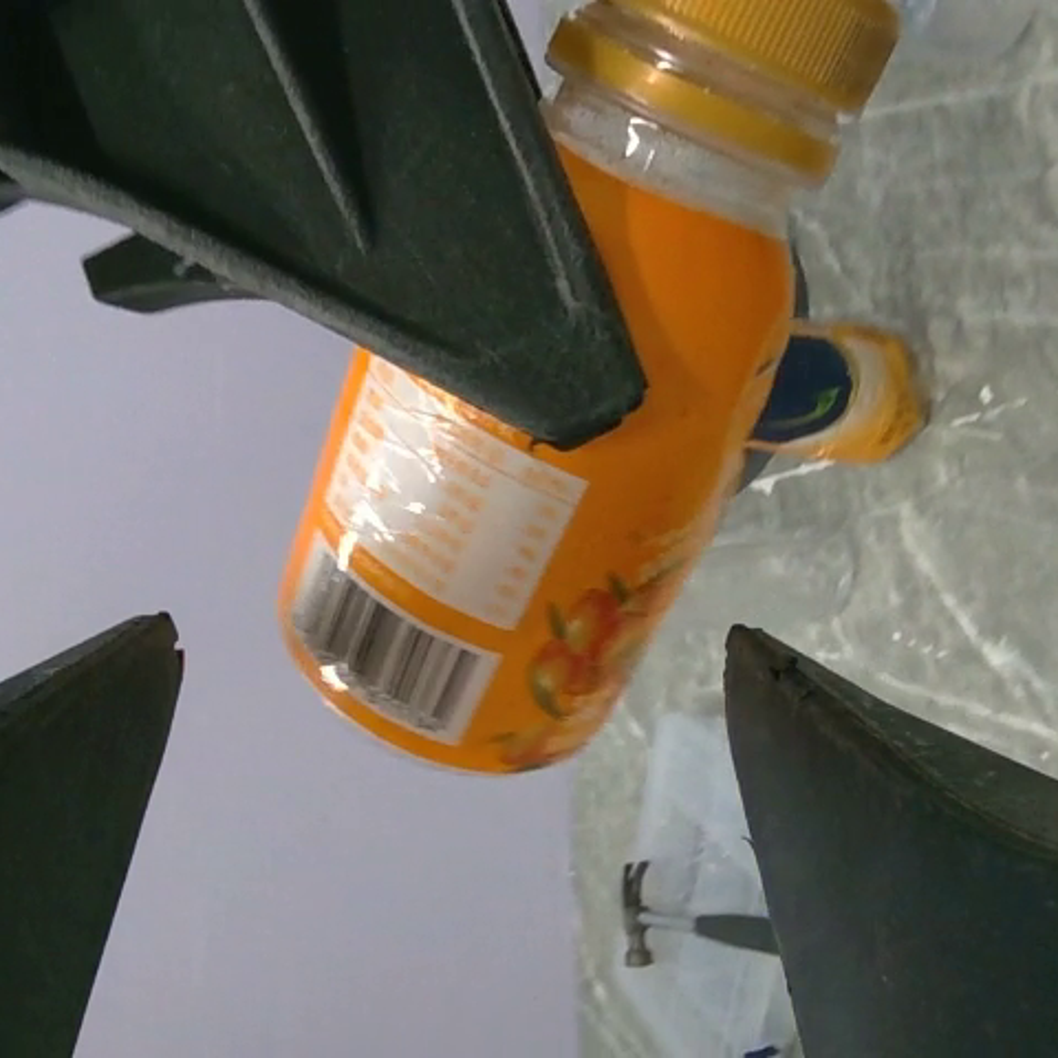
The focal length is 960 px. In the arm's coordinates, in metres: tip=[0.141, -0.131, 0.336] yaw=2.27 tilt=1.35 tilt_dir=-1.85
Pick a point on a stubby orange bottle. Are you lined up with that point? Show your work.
Stubby orange bottle: pixel (523, 486)
Spot straight below the gripper: (448, 646)
Gap right in the picture ≈ 0.026 m
Gap up in the picture ≈ 0.023 m
Picture right, in the arm's axes = (cos(yaw), sin(yaw)) = (cos(2.27), sin(2.27)) = (-0.644, 0.765)
Picture up, in the arm's axes = (-sin(yaw), cos(yaw)) = (-0.765, -0.644)
Move = gap right × picture right + gap up × picture up = 0.026 × (-0.644, 0.765) + 0.023 × (-0.765, -0.644) = (-0.034, 0.005) m
Target = tip + move = (0.141, -0.131) + (-0.034, 0.005) = (0.107, -0.126) m
Length of the move = √((-0.034)² + 0.005²) = 0.034 m
Lined up (within 0.02 m)? 0.034 ≥ 0.02, so no
